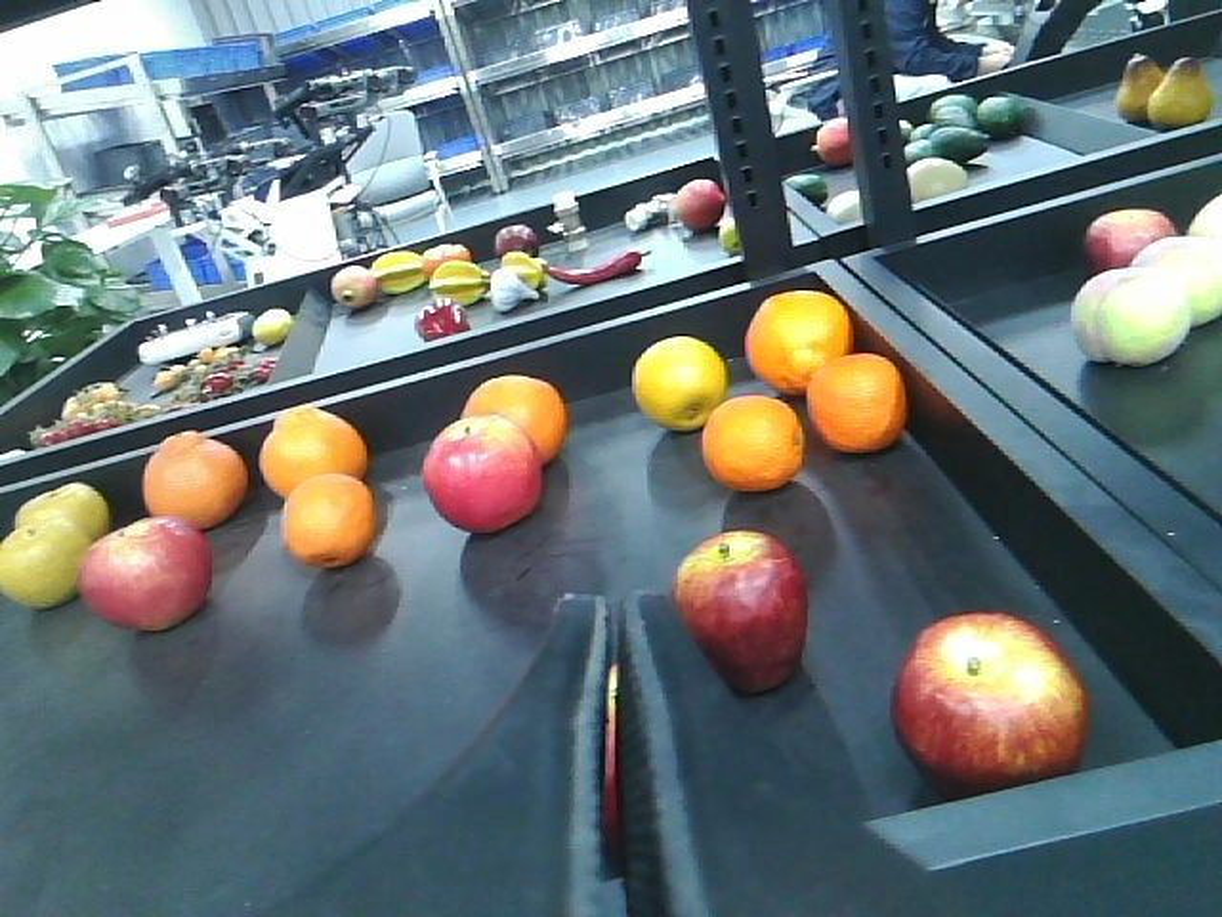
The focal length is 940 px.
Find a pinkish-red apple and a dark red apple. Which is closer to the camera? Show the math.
Pinkish-red apple: pixel (739, 583), depth ≈ 48.7 cm
Dark red apple: pixel (990, 707), depth ≈ 36.8 cm
Compare the depths: 36.8 < 48.7
Closer to the camera: dark red apple
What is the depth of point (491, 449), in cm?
74.3
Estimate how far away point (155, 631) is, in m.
0.786
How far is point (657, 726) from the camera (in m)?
0.085
